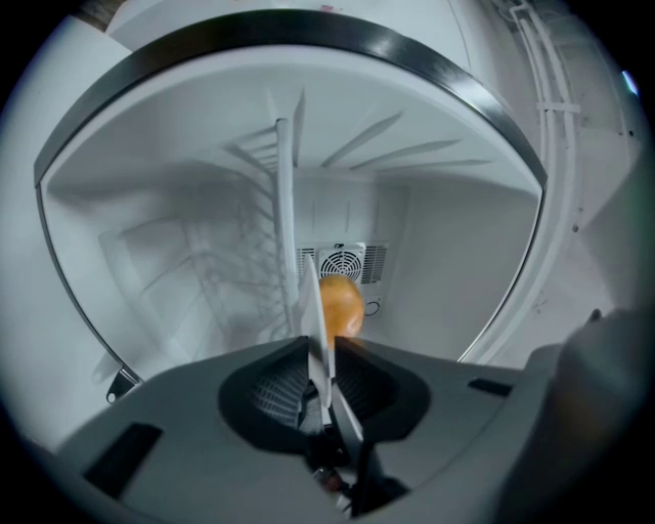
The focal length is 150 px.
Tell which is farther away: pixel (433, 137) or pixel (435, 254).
Pixel (435, 254)
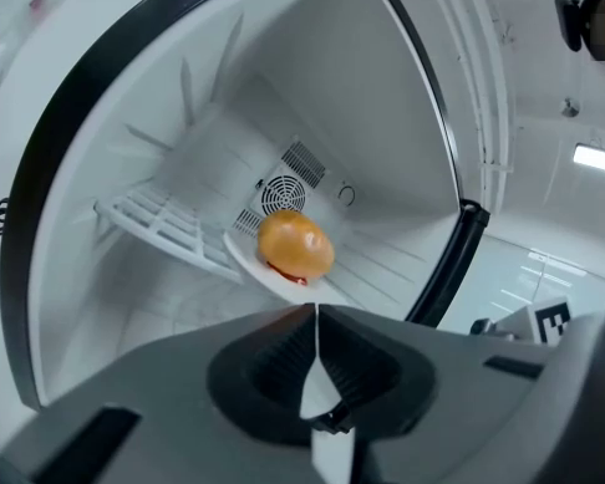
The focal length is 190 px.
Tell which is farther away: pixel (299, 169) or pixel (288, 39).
Pixel (299, 169)
